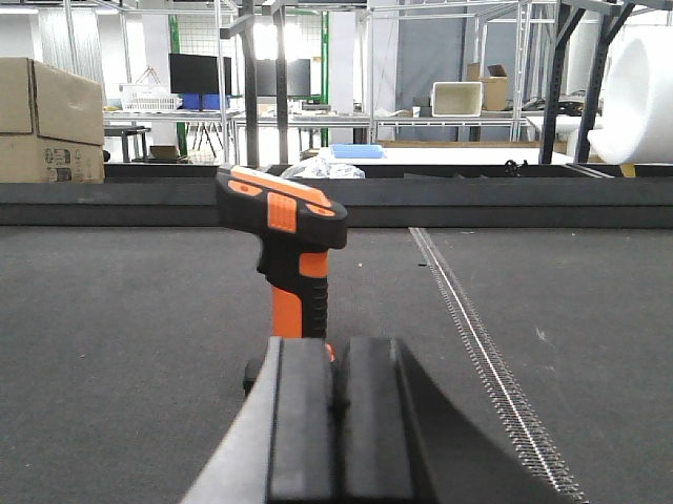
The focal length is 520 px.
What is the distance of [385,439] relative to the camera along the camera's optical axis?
0.282 ft

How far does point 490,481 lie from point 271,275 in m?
0.335

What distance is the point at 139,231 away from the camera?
2.995 ft

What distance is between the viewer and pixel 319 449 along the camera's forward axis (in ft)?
0.272

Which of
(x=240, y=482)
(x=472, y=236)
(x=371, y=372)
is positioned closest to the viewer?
(x=240, y=482)

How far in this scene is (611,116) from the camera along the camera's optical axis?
1576mm

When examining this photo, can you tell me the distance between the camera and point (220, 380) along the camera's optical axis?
0.443 m

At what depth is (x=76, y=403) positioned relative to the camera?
1.349 feet

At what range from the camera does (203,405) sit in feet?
1.335

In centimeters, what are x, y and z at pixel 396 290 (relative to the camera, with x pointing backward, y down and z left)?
(-65.2, 6.4, -7.6)

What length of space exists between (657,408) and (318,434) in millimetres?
423

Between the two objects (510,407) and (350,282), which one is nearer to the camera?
(510,407)

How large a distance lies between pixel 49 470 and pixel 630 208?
93.8 centimetres

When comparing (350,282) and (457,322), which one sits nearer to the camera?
(457,322)

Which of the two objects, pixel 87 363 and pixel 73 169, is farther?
pixel 73 169

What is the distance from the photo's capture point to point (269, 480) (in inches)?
3.02

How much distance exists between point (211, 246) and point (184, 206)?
0.483 ft

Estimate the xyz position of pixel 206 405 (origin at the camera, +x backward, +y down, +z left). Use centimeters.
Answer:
(-40.7, 12.9, 10.0)

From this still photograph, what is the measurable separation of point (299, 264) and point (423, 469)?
0.327 metres

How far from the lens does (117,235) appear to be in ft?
2.892

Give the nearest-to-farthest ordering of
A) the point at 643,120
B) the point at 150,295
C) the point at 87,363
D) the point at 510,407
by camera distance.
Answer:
the point at 510,407 < the point at 87,363 < the point at 150,295 < the point at 643,120

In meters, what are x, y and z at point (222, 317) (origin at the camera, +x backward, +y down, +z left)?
(-0.567, 0.085, 0.122)

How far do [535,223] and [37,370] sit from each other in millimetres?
793
